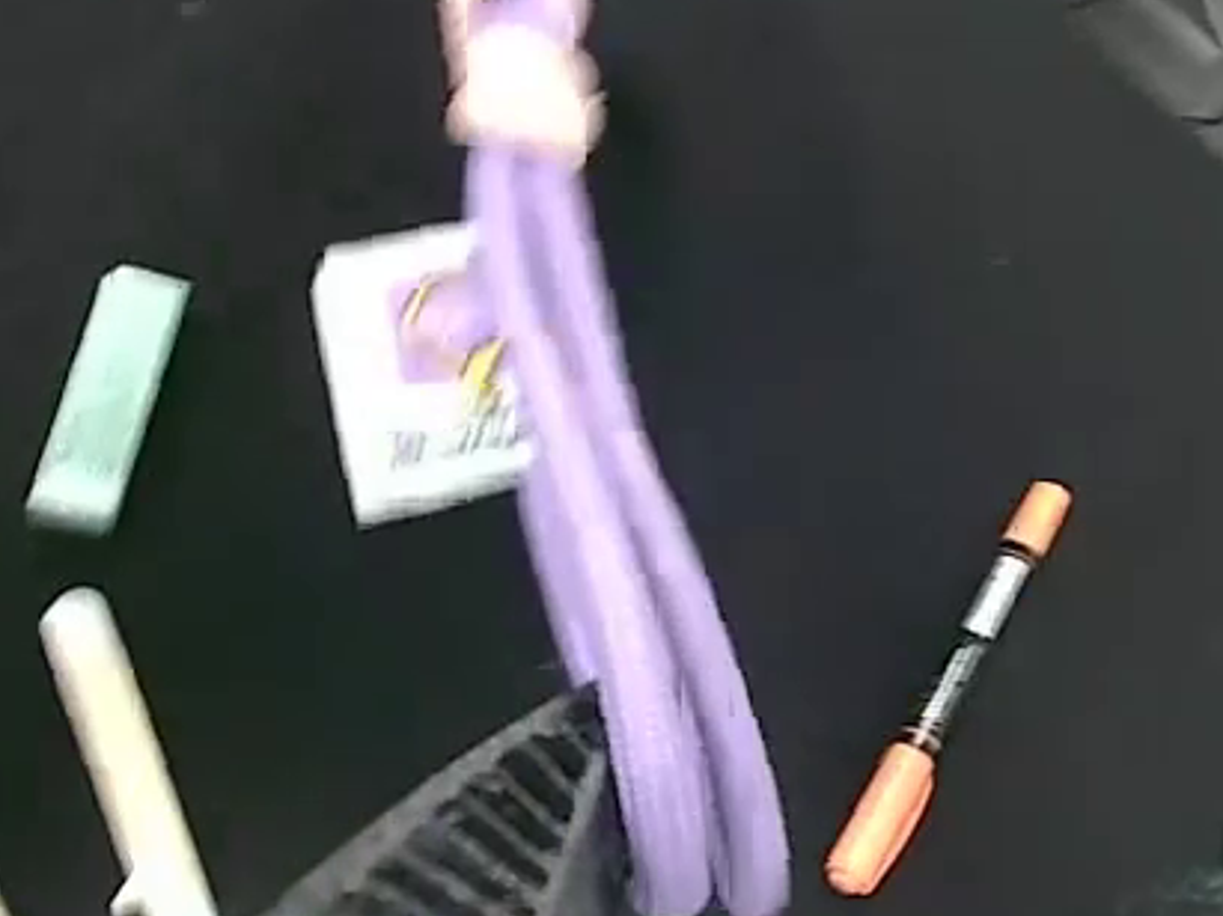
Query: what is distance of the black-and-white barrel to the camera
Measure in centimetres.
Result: 36.2
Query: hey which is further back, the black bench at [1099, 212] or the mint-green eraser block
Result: black bench
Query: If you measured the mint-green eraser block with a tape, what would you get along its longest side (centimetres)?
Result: 6.3
